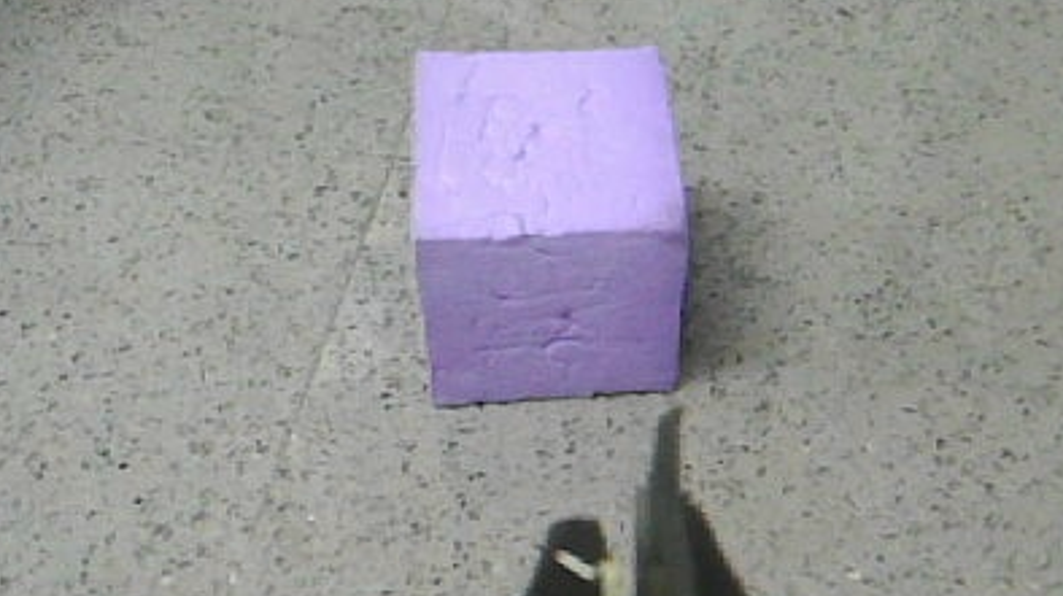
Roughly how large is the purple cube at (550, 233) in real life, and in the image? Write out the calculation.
Real span ≈ 8.0 cm
Opposite edges: (547, 53), (553, 395)
Span in the image = √((553 − 547)² + (395 − 53)²) = 342 px
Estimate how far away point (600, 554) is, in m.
0.10
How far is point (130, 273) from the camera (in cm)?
34.3
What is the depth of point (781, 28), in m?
0.41
